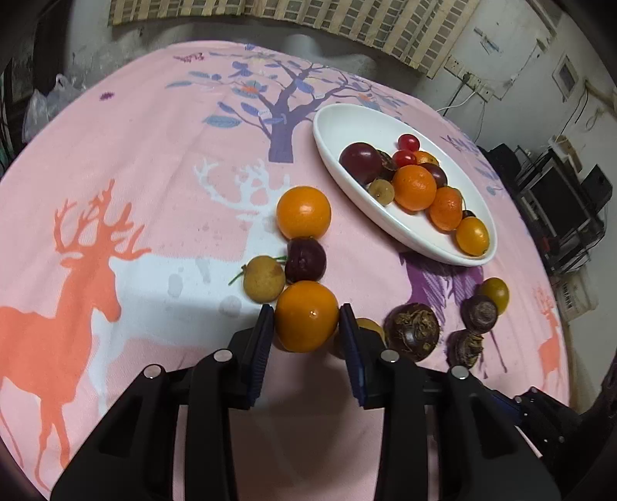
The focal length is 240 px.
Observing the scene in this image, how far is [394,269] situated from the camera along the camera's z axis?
0.576 feet

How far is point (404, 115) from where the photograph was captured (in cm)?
42.0

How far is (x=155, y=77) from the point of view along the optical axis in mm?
235

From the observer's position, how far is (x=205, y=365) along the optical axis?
0.236ft

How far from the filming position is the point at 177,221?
0.144 meters

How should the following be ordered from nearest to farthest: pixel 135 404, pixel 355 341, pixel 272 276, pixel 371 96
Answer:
pixel 135 404, pixel 355 341, pixel 272 276, pixel 371 96

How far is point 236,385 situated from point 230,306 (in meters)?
0.067

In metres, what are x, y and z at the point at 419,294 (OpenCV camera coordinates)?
(0.091, 0.032, 0.172)

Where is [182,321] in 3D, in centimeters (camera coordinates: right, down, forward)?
(-6.8, 3.7, 11.5)

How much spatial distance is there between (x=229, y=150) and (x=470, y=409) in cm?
23.8

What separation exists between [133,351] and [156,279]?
0.045 meters

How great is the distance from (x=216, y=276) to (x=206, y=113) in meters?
0.199

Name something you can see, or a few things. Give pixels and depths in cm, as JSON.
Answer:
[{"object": "pink tablecloth", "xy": [154, 185], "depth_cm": 15.0}, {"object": "white dish", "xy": [401, 230], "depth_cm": 16.0}]

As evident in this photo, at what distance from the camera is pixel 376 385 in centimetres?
6.8

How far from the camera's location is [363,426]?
11.1 cm

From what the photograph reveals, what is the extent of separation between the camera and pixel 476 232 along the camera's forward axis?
0.189 metres

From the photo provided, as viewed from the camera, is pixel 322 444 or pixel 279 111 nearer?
pixel 322 444

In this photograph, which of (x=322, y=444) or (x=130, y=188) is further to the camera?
(x=130, y=188)
